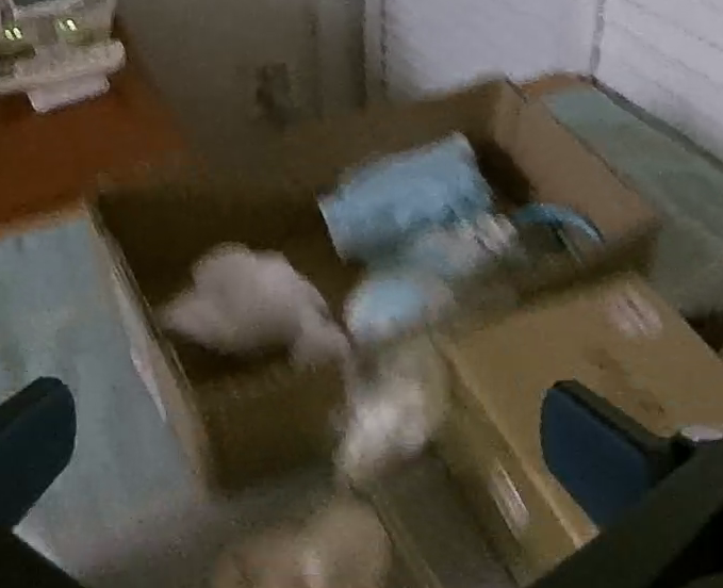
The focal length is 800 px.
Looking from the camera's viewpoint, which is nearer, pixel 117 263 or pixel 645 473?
pixel 645 473

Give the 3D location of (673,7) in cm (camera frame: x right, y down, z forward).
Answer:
(21.5, -18.8, 48.7)

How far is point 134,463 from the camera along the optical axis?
31.6 cm

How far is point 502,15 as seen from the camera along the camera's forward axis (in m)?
0.731

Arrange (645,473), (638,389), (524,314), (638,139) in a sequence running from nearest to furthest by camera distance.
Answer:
(645,473) → (638,389) → (524,314) → (638,139)

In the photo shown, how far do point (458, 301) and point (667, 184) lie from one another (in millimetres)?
210

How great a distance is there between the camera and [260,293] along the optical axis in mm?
328

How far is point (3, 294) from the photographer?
391 mm

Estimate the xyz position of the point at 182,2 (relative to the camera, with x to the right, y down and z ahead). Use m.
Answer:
(-0.222, -0.360, 0.926)

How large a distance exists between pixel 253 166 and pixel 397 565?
19.4 cm

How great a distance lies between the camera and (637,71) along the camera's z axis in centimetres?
54.4

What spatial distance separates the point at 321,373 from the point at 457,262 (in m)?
0.113

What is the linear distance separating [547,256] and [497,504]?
0.152 metres

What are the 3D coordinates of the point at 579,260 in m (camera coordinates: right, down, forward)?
(0.088, -0.012, 0.313)

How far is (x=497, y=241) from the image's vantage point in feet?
1.212

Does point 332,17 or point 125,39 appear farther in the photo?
point 332,17

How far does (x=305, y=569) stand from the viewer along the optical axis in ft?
0.770

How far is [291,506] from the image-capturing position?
0.302m

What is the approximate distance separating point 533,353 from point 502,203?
0.170 meters

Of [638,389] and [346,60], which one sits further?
[346,60]

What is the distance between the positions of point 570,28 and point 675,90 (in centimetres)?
11.3

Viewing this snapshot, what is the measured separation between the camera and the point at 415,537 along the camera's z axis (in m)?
0.291

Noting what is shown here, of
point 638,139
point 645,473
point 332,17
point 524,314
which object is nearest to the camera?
point 645,473
